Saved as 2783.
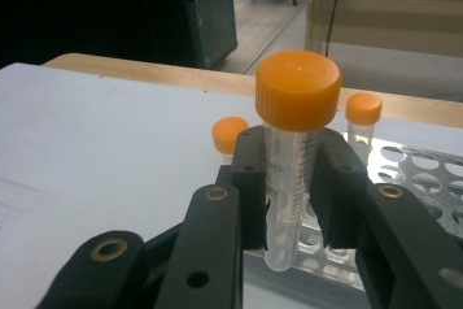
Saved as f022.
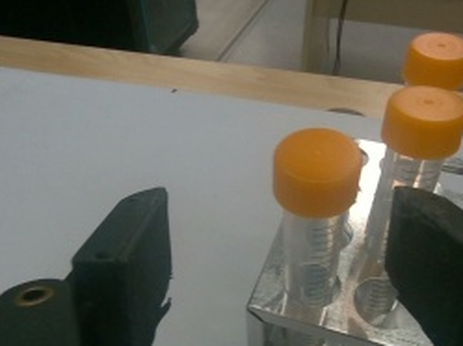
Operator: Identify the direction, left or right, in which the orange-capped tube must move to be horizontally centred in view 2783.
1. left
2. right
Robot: 1.
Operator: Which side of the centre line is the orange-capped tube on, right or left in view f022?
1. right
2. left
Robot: 1.
